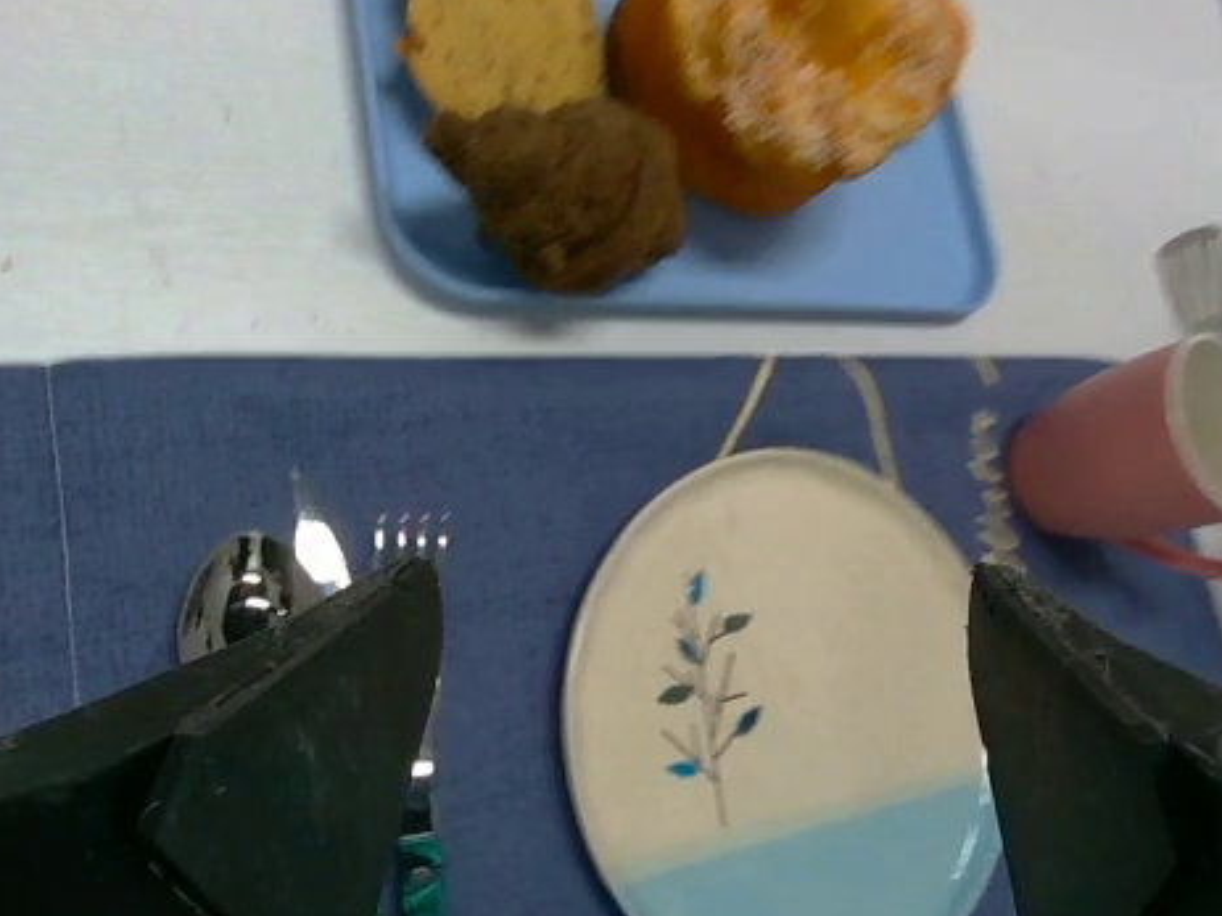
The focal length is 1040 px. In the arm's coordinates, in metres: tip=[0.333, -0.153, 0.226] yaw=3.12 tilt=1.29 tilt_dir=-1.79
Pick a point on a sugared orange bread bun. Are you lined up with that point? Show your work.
Sugared orange bread bun: at (785, 35)
Going straight down, the gripper lands at: (339, 714)
Error right in the picture ~ 0.105 m
Error up in the picture ~ 0.245 m
Picture right, in the arm's axes = (cos(yaw), sin(yaw)) = (cos(3.12), sin(3.12)) = (-1.000, 0.022)
Picture up, in the arm's axes = (-sin(yaw), cos(yaw)) = (-0.022, -1.000)
Move = error right * picture right + error up * picture up = 0.105 * (-1.000, 0.022) + 0.245 * (-0.022, -1.000) = (-0.110, -0.243) m
New position = tip + move = (0.333, -0.153) + (-0.110, -0.243) = (0.223, -0.396) m
Length of the move = sqrt((-0.110)**2 + (-0.243)**2) = 0.267 m
Lined up (within 0.02 m)? 0.267 >= 0.02, so no
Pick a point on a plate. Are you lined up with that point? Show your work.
Plate: at (777, 764)
Going straight down, the gripper lands at: (339, 714)
Error right in the picture ~ 0.158 m
Error up in the picture ~ -0.008 m
Picture right, in the arm's axes = (cos(yaw), sin(yaw)) = (cos(3.12), sin(3.12)) = (-1.000, 0.022)
Picture up, in the arm's axes = (-sin(yaw), cos(yaw)) = (-0.022, -1.000)
Move = error right * picture right + error up * picture up = 0.158 * (-1.000, 0.022) + (-0.008) * (-0.022, -1.000) = (-0.158, 0.011) m
New position = tip + move = (0.333, -0.153) + (-0.158, 0.011) = (0.175, -0.142) m
Length of the move = sqrt((-0.158)**2 + 0.011**2) = 0.158 m
Lined up (within 0.02 m)? 0.158 >= 0.02, so no
